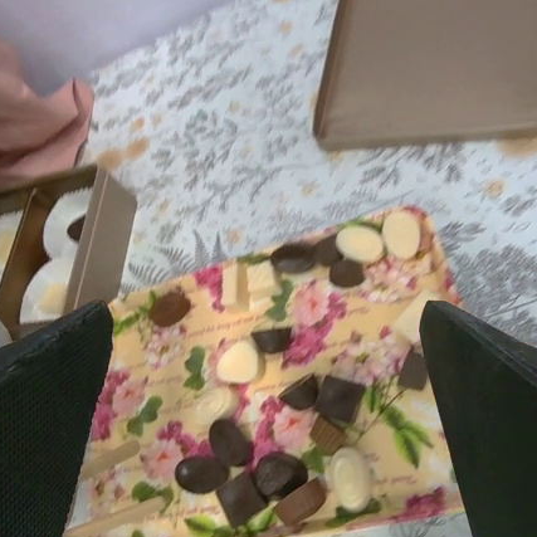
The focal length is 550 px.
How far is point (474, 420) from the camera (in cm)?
11.3
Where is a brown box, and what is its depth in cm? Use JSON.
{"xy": [444, 47], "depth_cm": 49.4}
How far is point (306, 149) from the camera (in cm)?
50.4
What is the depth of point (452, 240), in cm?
40.5
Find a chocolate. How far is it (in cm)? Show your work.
Location: (200, 473)
Opposite edges: (175, 474), (228, 474)
Size in pixels = 228 - 175 = 53 px
Real size: about 3.7 cm
Depth = focal length * real size / size in pixels = 550 * 3.7 / 53 = 38.4 cm
